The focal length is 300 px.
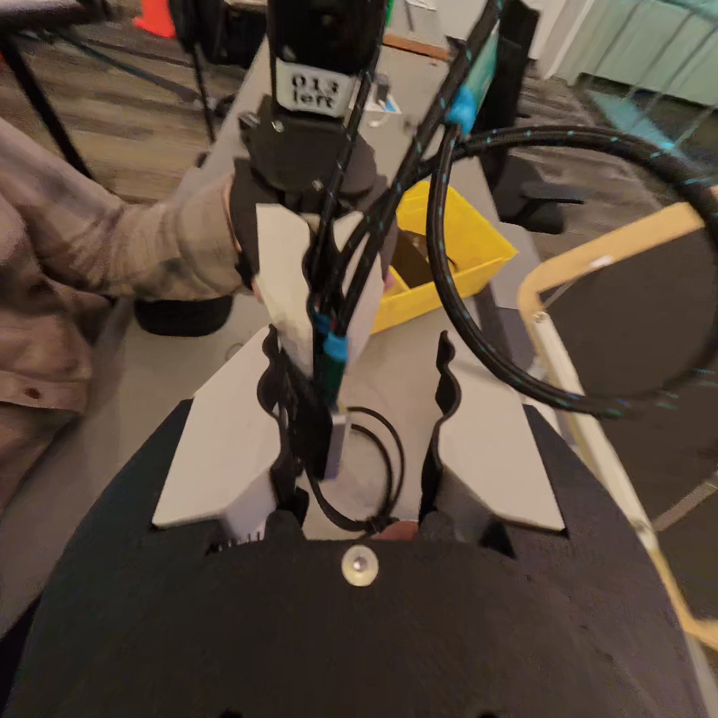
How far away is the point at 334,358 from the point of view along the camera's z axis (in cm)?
13.8

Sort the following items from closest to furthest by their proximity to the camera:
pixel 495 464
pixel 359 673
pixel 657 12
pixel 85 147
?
pixel 359 673
pixel 495 464
pixel 85 147
pixel 657 12

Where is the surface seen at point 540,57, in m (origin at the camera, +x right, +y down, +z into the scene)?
(2.327, -3.870, 3.861)

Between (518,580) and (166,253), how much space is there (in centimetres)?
37.6

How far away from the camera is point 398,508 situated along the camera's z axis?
14.34 inches

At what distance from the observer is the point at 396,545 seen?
5.2cm

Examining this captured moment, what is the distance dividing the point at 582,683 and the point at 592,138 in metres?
0.134

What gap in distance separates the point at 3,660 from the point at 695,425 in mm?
577

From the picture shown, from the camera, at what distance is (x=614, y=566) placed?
0.053 m

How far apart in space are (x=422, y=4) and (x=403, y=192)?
248.5cm

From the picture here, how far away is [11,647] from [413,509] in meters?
0.373

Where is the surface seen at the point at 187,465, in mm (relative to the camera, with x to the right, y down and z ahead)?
(-40, 25, 70)

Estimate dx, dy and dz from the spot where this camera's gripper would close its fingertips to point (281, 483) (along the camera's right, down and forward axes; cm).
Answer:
(-1.9, 4.5, -8.1)

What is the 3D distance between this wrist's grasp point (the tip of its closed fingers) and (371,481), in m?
0.278

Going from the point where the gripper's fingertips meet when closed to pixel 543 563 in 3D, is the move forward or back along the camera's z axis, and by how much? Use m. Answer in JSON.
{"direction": "back", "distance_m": 0.099}

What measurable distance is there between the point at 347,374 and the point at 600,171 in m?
3.587

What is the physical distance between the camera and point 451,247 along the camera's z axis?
0.602 metres

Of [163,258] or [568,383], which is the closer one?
[568,383]

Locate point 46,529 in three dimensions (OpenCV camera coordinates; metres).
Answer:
(-0.311, 0.169, 0.299)

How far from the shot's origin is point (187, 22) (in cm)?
142.4

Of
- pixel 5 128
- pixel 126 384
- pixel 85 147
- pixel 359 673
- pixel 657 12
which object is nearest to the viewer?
pixel 359 673

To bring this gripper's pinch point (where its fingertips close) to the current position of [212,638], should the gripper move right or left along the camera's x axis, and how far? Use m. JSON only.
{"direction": "left", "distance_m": 0.021}

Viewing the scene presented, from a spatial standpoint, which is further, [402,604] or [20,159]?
[20,159]

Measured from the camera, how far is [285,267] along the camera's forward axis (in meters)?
0.152

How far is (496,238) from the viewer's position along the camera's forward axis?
504 mm

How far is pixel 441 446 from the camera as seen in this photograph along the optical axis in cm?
7.5

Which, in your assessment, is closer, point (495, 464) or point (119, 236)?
point (495, 464)
